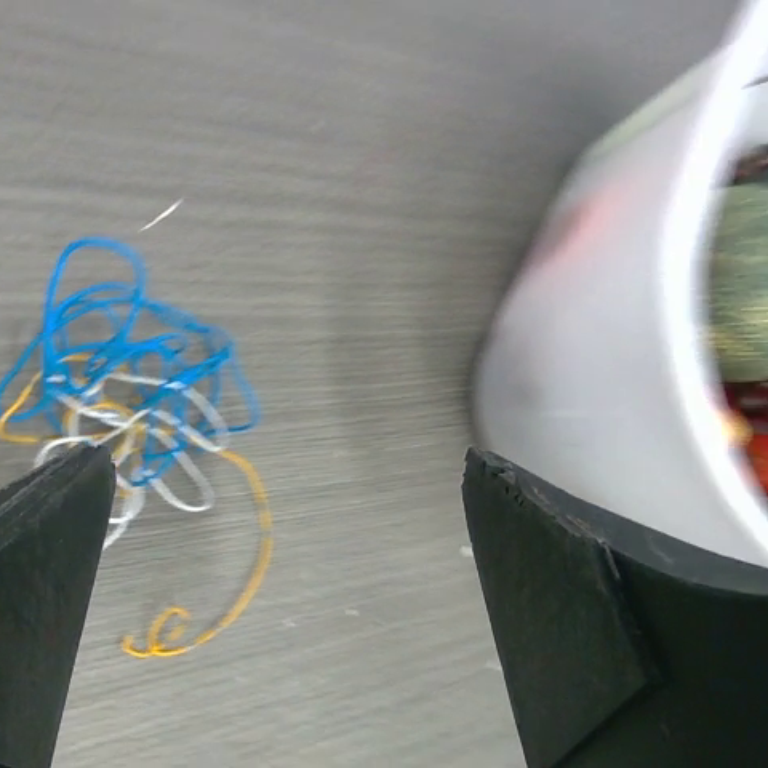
By how much, and which way, is the melon at <759, 280> off to the side of the gripper?
=> right by 25.8 centimeters
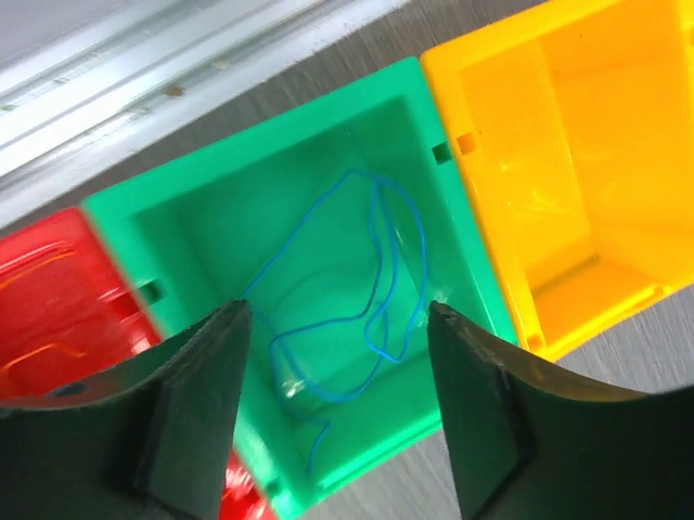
By how much, and which way, is the orange bin at <565, 98> off to the side of the gripper?
=> right by 12.6 centimeters
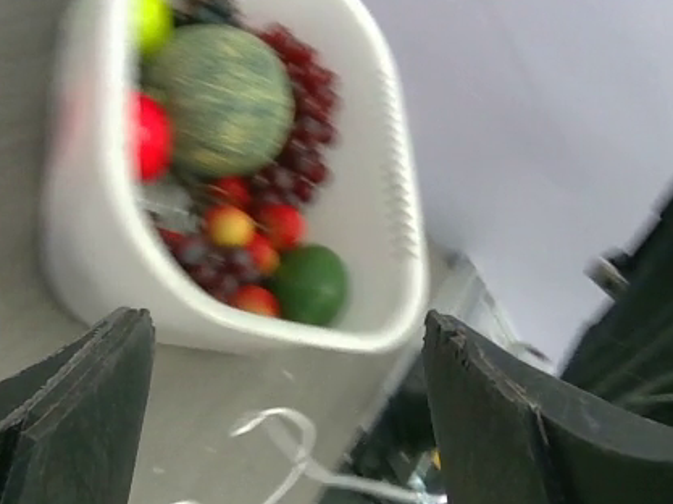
By how much, and which way, is the white basket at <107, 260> off to the side of the gripper?
=> left by 10.6 centimeters
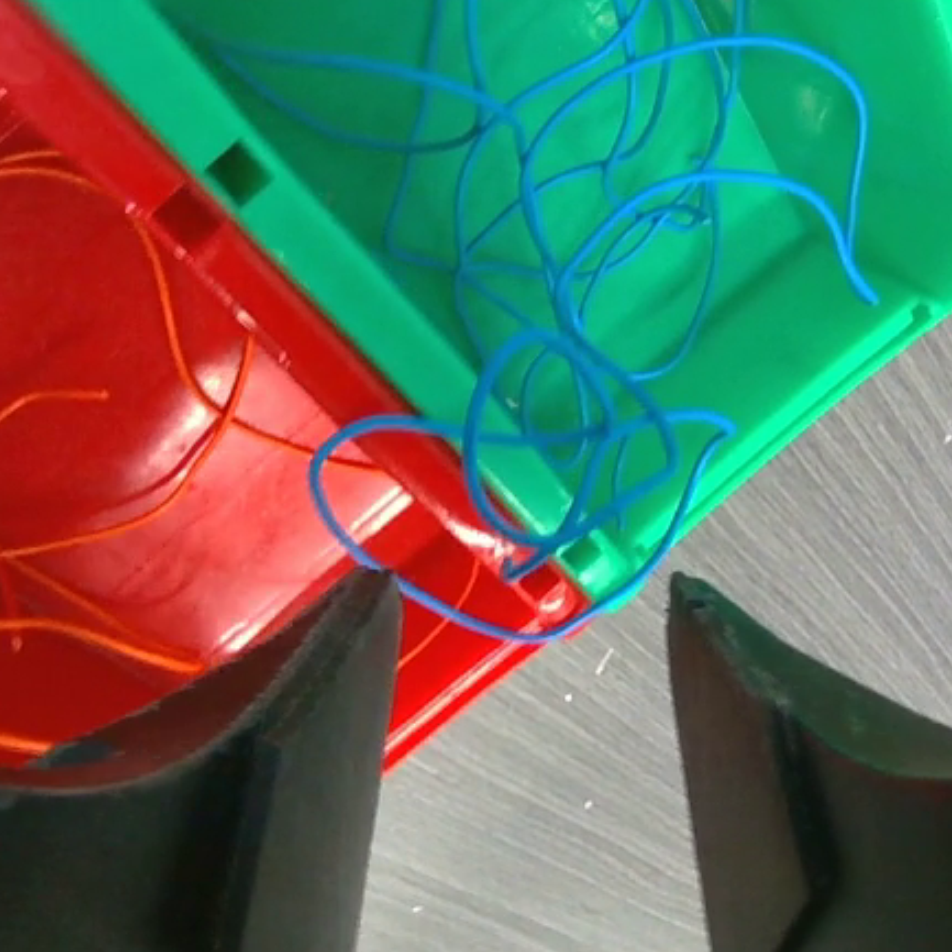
By how much, and which way, is the red plastic bin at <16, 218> off to the side of the gripper?
=> left by 10.5 centimeters
